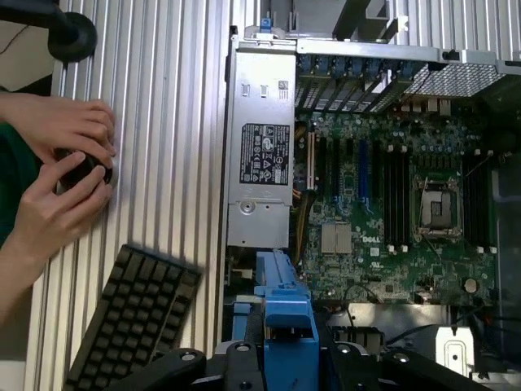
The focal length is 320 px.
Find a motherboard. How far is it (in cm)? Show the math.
Pixel: (400, 231)
Opposite edges: (395, 112), (395, 302)
Apparent size = 302 − 112 = 190 px
Physical size ≈ 28.8 cm
Distance = focal length × physical size ÷ apparent size = 320 × 28.8 ÷ 190 = 48.5 cm
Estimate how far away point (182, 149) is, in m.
0.498
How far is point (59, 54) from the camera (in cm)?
50.2
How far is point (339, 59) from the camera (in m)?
0.361
